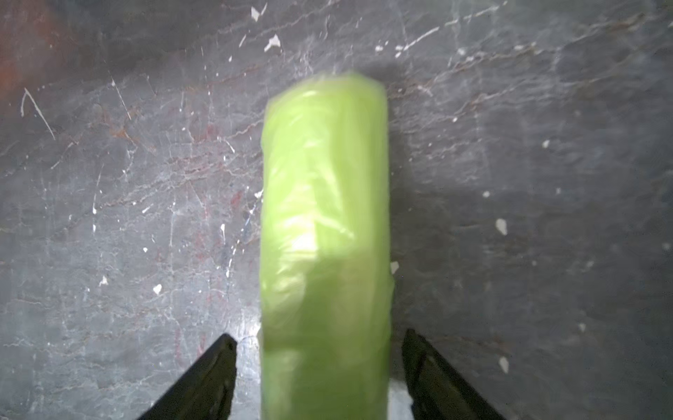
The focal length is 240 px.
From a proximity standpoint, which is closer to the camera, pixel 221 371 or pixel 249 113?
pixel 221 371

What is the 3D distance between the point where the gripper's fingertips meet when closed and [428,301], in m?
0.053

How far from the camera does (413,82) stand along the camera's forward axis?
120mm

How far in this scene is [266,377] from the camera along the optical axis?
3.26 inches

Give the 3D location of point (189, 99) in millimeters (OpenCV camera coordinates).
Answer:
(-91, -70, 160)

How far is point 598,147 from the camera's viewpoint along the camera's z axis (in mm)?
98

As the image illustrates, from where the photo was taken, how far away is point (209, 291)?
14.8 centimetres

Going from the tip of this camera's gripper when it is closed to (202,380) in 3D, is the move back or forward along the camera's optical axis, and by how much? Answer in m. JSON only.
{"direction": "back", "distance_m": 0.025}

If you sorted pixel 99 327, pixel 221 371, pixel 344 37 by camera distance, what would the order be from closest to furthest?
pixel 221 371
pixel 344 37
pixel 99 327

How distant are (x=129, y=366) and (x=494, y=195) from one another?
245mm

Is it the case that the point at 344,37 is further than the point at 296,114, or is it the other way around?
the point at 344,37

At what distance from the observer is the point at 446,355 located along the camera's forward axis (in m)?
0.109

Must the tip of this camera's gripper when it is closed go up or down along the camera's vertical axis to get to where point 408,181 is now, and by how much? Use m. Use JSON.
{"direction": "up", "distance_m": 0.064}

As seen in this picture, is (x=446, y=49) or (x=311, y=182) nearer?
(x=311, y=182)

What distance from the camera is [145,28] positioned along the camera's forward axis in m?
0.176

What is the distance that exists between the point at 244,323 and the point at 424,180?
126 millimetres

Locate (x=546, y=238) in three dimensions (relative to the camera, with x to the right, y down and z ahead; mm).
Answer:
(96, 11, 101)

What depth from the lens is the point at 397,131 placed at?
12.1cm

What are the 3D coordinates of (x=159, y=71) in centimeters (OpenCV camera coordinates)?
(-11.8, -9.3, 16.9)

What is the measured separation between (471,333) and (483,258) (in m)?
0.032

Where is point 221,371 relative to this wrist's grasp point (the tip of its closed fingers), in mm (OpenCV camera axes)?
(-36, 1, -14)

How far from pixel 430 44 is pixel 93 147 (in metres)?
0.247

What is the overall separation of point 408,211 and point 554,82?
0.265 ft

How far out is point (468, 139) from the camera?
11.2 centimetres

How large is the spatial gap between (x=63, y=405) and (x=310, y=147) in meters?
0.271

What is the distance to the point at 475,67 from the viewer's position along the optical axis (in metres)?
0.112

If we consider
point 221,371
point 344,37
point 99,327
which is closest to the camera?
point 221,371
